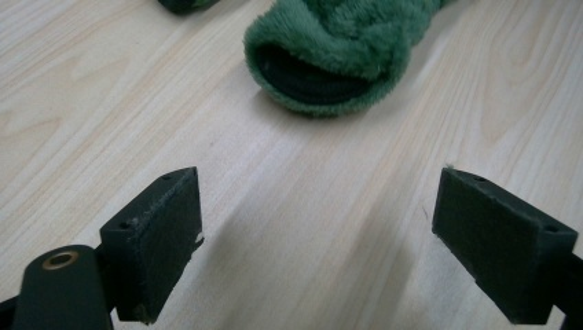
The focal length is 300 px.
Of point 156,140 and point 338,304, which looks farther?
point 156,140

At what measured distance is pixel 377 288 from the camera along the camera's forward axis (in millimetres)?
108

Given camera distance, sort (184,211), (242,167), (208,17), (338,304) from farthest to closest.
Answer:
(208,17) → (242,167) → (338,304) → (184,211)

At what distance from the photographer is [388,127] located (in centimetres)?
13.5

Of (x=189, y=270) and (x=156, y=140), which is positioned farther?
(x=156, y=140)

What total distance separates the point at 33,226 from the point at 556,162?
0.217 m

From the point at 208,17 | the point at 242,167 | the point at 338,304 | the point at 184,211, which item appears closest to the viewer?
the point at 184,211

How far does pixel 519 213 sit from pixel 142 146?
13.3 centimetres

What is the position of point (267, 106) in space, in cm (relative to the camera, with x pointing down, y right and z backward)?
(-2.7, -1.1, -13.8)

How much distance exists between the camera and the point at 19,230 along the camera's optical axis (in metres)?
0.114

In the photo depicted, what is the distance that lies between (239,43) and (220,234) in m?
0.098

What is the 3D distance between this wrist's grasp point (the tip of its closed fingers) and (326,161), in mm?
17

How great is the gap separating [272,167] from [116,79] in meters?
0.090

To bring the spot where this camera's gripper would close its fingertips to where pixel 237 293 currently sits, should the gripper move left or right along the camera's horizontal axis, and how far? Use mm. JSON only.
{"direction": "left", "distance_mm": 29}

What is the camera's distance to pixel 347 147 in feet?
0.427

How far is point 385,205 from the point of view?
0.120 m

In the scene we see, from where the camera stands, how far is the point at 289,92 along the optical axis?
12.5 centimetres

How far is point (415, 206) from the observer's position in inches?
4.72

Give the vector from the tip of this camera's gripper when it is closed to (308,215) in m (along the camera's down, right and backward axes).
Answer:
(0.012, -0.003, -0.005)

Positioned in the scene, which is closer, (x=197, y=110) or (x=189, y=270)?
(x=189, y=270)

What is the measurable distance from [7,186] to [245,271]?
0.342 feet

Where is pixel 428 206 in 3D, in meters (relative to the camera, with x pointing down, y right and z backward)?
(0.017, 0.055, -0.120)

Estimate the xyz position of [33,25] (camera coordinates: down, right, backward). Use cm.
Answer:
(-7.4, -13.6, -15.7)

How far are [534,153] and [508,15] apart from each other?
87 millimetres

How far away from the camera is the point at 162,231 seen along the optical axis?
0.066 m

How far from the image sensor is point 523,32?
16.0cm

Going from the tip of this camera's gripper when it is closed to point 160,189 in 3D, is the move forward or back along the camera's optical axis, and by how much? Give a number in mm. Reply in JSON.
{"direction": "back", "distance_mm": 40}
